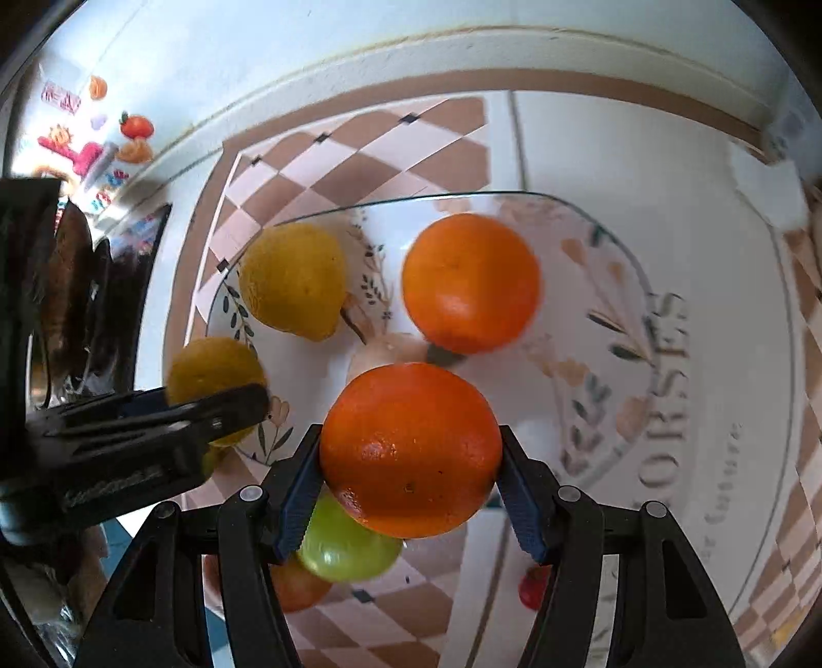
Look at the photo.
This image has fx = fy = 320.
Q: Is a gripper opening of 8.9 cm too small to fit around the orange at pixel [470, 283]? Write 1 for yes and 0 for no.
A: 0
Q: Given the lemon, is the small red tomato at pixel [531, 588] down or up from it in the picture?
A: down
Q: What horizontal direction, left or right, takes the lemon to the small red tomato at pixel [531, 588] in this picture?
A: right
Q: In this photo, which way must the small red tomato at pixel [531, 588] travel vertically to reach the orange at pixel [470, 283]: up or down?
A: up
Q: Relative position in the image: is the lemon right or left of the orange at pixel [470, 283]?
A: left
